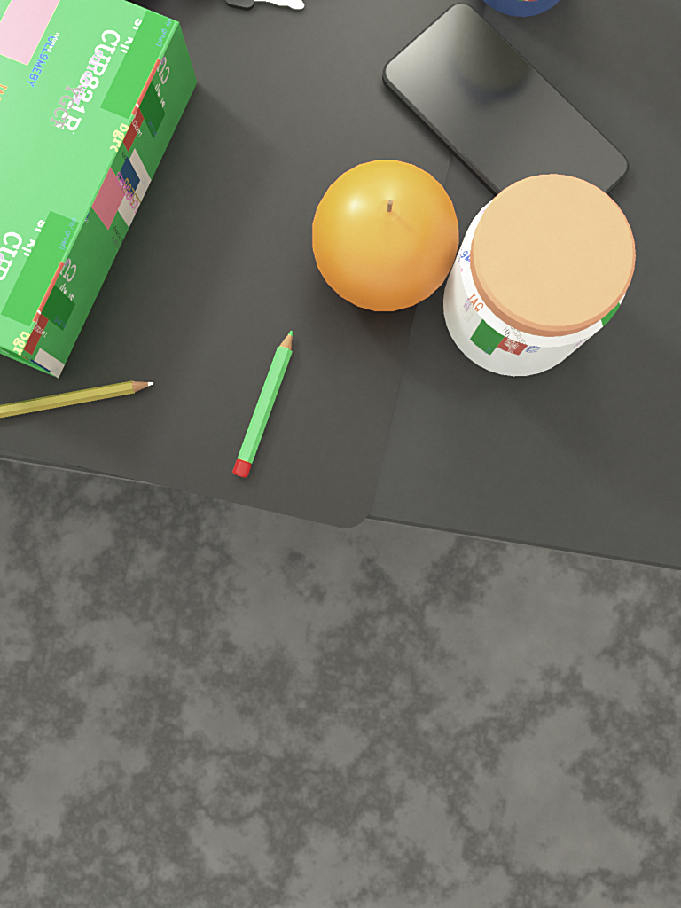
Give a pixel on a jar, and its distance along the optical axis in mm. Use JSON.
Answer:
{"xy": [538, 274], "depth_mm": 403}

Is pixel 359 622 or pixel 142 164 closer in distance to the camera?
pixel 142 164

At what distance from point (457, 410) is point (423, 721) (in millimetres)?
723

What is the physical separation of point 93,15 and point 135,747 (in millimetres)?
912

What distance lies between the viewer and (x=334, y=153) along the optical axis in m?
0.511

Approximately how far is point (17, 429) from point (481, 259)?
0.284 metres

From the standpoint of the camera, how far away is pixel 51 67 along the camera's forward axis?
1.484 feet

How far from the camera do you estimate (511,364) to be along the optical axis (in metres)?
0.464

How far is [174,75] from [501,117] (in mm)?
195

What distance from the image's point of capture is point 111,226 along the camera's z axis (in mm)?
479

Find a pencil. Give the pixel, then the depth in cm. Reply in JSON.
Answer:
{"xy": [263, 408], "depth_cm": 48.4}

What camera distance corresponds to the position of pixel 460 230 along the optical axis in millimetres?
506

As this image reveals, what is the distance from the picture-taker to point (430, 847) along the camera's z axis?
1.089 m

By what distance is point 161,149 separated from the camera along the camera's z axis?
50.4 centimetres

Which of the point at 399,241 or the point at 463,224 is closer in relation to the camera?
the point at 399,241

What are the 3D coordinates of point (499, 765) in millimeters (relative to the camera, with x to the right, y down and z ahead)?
(210, 411, 1101)

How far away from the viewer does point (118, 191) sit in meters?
0.469

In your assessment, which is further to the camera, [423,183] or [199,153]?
[199,153]

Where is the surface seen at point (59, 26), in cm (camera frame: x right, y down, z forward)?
(-15.3, -23.3, 45.5)
